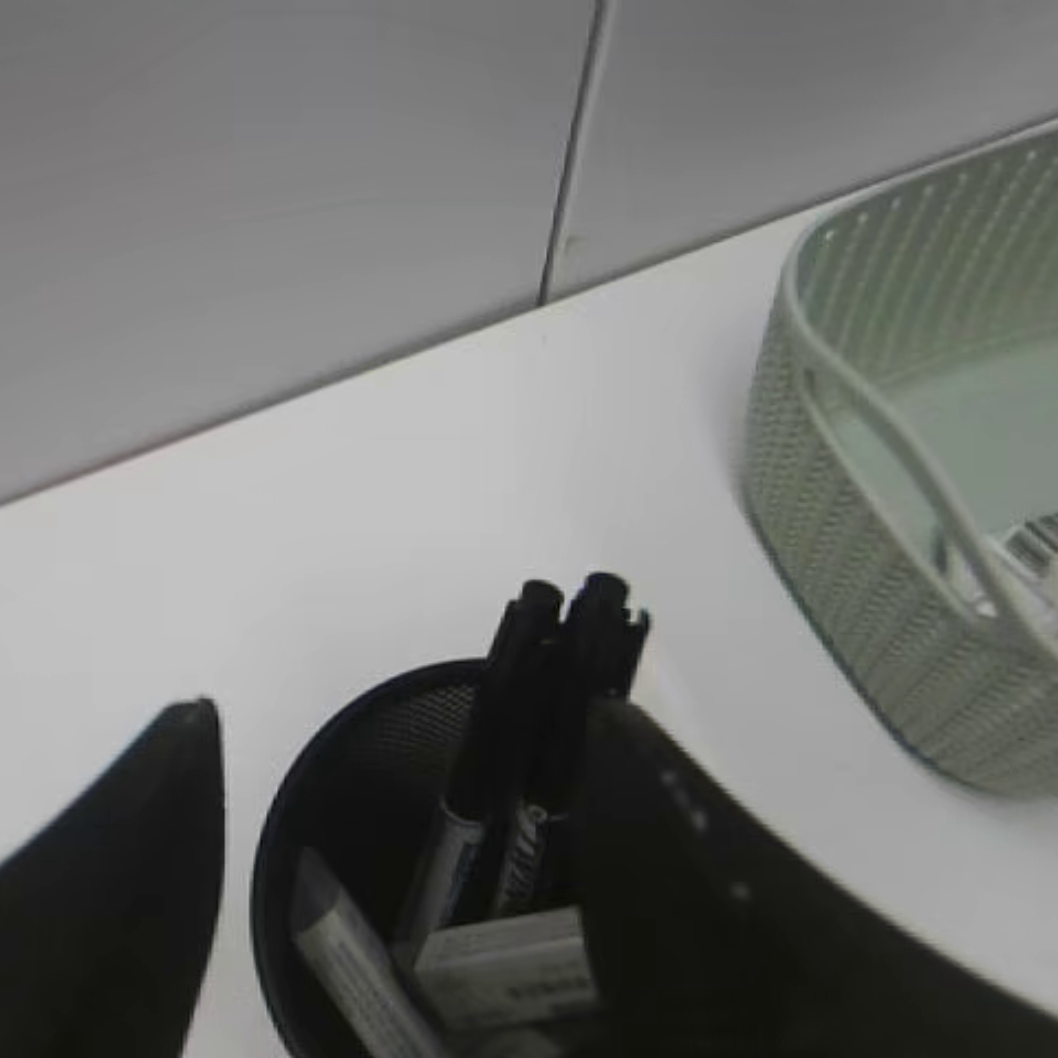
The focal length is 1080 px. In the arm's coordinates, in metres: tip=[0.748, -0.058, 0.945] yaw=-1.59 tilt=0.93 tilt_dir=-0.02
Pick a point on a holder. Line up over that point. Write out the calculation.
Holder: at (333, 818)
Spot straight below the gripper: (389, 948)
Error right in the image ≈ -0.010 m
Error up in the image ≈ 0.021 m
Image right, in the arm's axes = (cos(yaw), sin(yaw)) = (cos(-1.59), sin(-1.59)) = (-0.019, -1.000)
Image up, in the arm's axes = (-sin(yaw), cos(yaw)) = (1.000, -0.019)
Move = error right × image right + error up × image up = -0.010 × (-0.019, -1.000) + 0.021 × (1.000, -0.019) = (0.021, 0.010) m
Target = tip + move = (0.748, -0.058) + (0.021, 0.010) = (0.769, -0.048) m
Distance to move = √(0.021² + 0.010²) = 0.023 m
Lined up before the move (within 0.02 m)? 0.023 ≥ 0.02, so no
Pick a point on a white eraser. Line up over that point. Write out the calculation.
White eraser: at (501, 959)
Spot straight below the gripper: (389, 948)
Error right in the image ≈ 0.019 m
Error up in the image ≈ -0.002 m
Image right, in the arm's axes = (cos(yaw), sin(yaw)) = (cos(-1.59), sin(-1.59)) = (-0.019, -1.000)
Image up, in the arm's axes = (-sin(yaw), cos(yaw)) = (1.000, -0.019)
Move = error right × image right + error up × image up = 0.019 × (-0.019, -1.000) + (-0.002) × (1.000, -0.019) = (-0.002, -0.019) m
Target = tip + move = (0.748, -0.058) + (-0.002, -0.019) = (0.746, -0.077) m
Distance to move = √((-0.002)² + (-0.019)²) = 0.019 m
Lined up before the move (within 0.02 m)? 0.019 < 0.02, so yes
